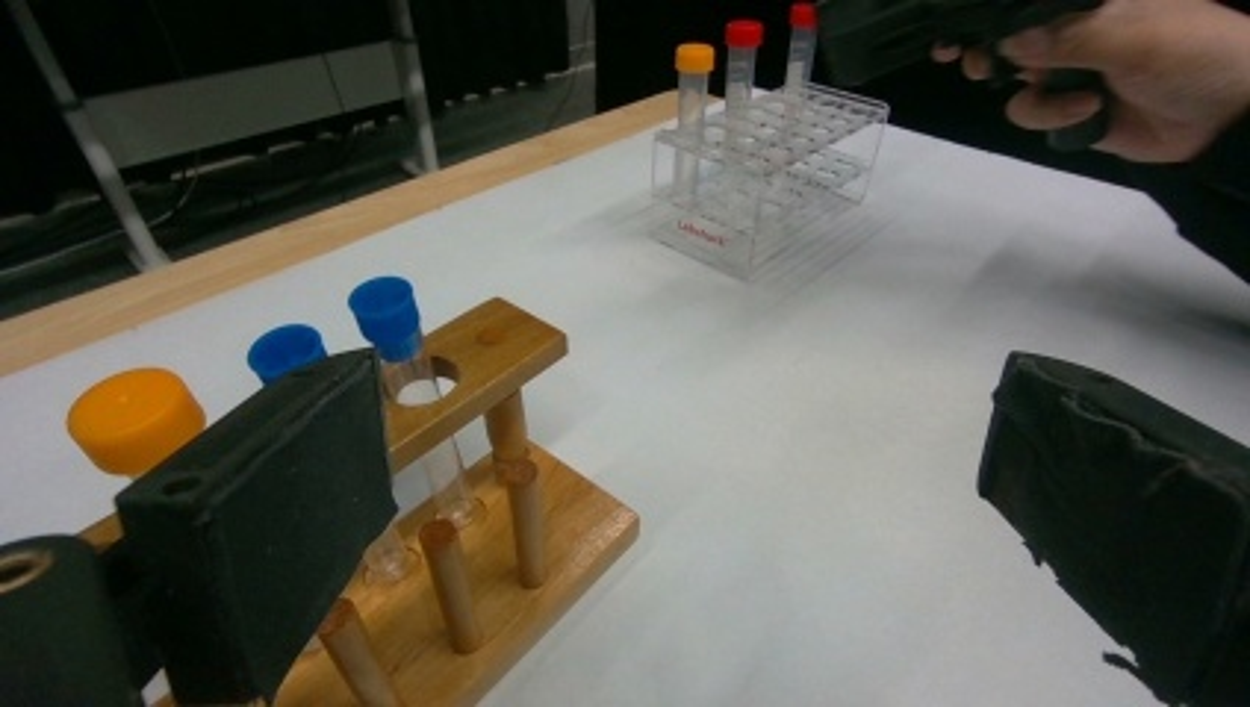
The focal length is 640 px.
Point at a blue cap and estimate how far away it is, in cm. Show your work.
Location: (384, 301)
Endpoints: (374, 278), (401, 359)
Size in the image = √((401 - 374)² + (359 - 278)²) = 85 px
True size ≈ 2.2 cm
Distance from the camera = focal length × true size / size in the image = 640 × 2.2 / 85 = 16.6 cm
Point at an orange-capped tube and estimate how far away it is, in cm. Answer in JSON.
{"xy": [137, 416], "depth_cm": 12.5}
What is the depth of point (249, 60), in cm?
172.6
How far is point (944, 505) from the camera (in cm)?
26.6
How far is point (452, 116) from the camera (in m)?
2.342
